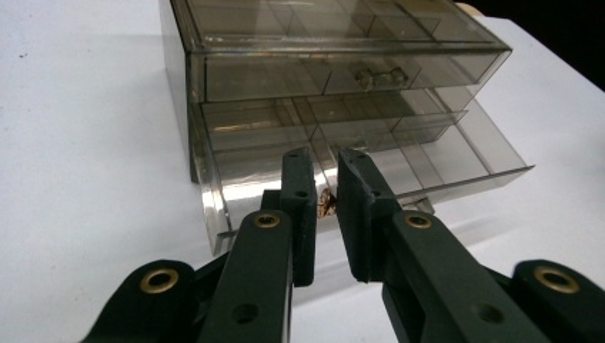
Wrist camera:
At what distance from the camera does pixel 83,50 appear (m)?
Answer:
0.269 meters
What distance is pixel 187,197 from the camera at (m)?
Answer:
0.210 meters
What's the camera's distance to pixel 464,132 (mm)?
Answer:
267 millimeters
